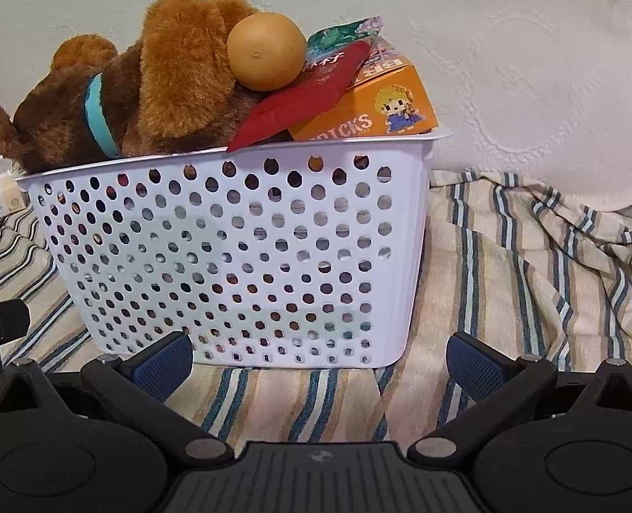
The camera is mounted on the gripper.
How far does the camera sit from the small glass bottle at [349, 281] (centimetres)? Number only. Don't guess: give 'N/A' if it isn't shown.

N/A

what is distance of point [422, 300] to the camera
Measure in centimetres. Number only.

31.6

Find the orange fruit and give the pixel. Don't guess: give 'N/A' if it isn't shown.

[266, 51]

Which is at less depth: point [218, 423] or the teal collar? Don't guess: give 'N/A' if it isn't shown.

teal collar

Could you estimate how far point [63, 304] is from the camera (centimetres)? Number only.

32.1

